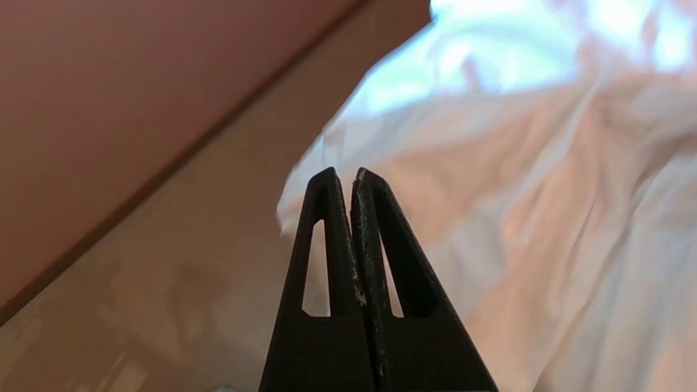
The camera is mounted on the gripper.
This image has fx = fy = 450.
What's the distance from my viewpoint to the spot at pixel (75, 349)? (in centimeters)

111.6 cm

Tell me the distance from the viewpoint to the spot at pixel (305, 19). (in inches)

56.8 in

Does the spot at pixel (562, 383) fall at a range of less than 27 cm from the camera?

no

